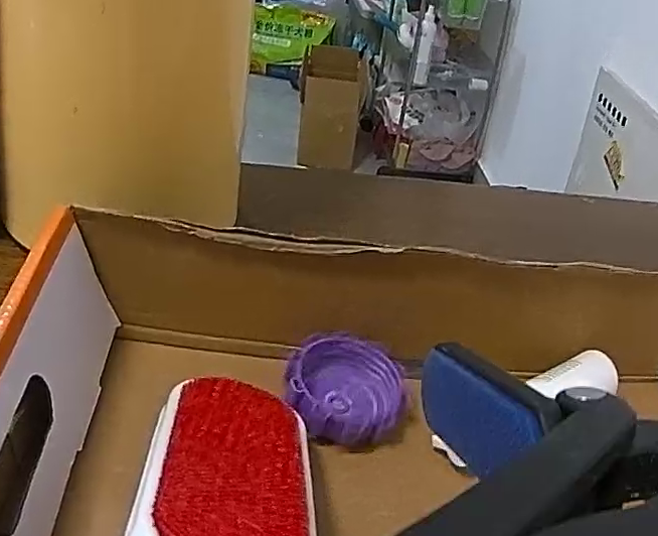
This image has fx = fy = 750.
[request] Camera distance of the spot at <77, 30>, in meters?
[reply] 0.319 meters
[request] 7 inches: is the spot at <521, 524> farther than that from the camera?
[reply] No
